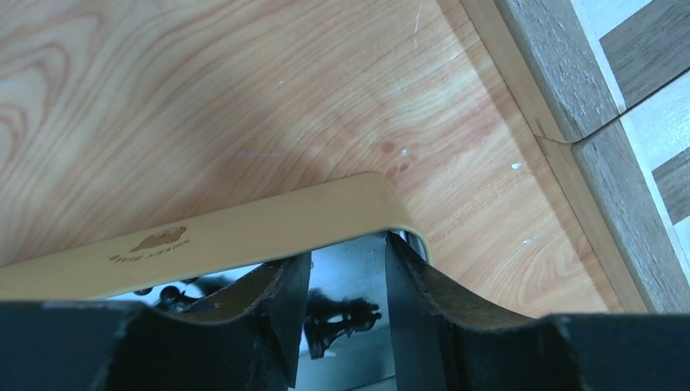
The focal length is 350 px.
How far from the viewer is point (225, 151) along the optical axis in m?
0.142

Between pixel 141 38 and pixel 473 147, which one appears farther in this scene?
pixel 473 147

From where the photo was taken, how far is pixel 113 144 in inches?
5.38

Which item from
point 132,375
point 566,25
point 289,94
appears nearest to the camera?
point 132,375

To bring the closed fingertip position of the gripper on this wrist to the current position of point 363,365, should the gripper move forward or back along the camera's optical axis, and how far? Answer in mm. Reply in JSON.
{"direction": "forward", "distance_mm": 32}

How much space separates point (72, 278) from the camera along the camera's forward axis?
0.125 m

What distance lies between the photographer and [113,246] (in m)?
0.142

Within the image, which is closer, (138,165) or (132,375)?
(132,375)

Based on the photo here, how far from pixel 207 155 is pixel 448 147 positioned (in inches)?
3.91

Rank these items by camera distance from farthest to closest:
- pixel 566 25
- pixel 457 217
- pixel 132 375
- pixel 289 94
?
pixel 457 217 > pixel 289 94 > pixel 566 25 > pixel 132 375

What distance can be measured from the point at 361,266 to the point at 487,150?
0.249 feet

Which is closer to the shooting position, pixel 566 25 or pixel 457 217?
pixel 566 25

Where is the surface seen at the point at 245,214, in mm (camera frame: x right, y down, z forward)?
(-42, 6, 139)

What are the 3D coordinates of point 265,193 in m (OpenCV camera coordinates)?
(-0.036, -0.002, 0.149)

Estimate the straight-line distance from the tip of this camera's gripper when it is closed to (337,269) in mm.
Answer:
20

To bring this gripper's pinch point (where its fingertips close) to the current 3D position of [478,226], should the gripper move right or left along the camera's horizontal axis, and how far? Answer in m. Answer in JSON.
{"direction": "right", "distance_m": 0.061}

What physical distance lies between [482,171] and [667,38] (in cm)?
7.3

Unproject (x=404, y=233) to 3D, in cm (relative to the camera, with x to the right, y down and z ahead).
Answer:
(2.0, 1.3, 13.2)

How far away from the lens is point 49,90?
12.8 cm

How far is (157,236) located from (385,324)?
0.365 feet

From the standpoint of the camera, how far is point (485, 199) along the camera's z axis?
159mm

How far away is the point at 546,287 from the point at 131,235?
199 mm

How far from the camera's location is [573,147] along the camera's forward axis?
12.8cm

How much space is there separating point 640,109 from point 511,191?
54mm

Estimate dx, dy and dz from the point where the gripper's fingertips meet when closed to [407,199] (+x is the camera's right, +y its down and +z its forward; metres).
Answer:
(0.026, -0.017, 0.007)

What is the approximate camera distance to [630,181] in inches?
5.23

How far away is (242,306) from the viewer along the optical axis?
75mm
